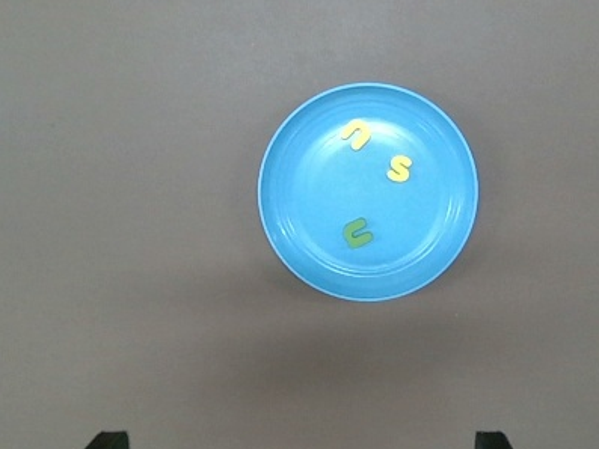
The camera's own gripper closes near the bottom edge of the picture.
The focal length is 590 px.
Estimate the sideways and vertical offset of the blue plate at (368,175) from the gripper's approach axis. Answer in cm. 3.5 cm to the right; 7.3 cm up
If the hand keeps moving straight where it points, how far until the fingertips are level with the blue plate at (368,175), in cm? 38.5 cm
